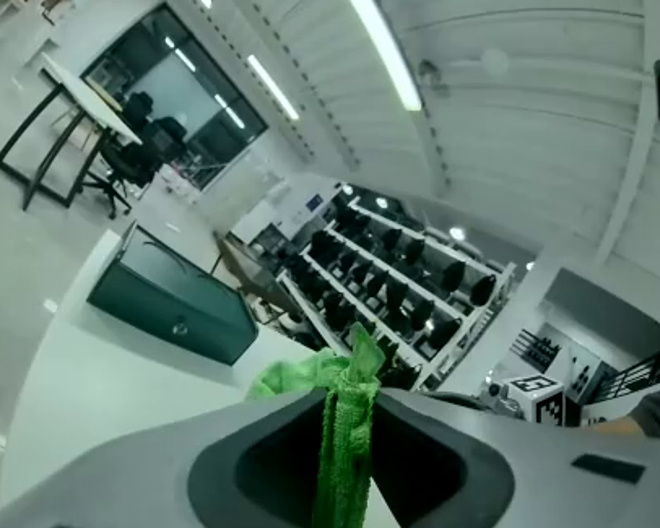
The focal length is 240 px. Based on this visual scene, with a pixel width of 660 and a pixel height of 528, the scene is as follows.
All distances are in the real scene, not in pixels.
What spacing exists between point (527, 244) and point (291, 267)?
2637mm

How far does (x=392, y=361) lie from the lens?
5.703ft

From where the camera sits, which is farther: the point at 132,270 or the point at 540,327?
the point at 540,327

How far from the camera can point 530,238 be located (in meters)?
2.085

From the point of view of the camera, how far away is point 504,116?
159.4 cm

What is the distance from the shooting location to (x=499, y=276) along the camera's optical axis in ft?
5.244

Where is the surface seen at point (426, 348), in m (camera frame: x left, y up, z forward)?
(-0.728, -0.641, 1.726)

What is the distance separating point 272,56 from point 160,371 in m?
4.201

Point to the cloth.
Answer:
(343,413)

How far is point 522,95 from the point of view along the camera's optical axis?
4.342 feet

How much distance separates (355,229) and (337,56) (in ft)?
7.002

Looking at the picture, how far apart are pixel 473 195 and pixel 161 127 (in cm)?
364.5

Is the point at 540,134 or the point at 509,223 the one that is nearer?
the point at 540,134

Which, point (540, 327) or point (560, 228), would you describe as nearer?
point (560, 228)

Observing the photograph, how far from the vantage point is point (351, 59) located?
2.335 metres

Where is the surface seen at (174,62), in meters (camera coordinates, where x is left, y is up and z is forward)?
(3.012, 3.879, 3.529)

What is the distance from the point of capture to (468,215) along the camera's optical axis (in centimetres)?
268.5

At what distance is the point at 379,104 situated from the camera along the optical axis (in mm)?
2705
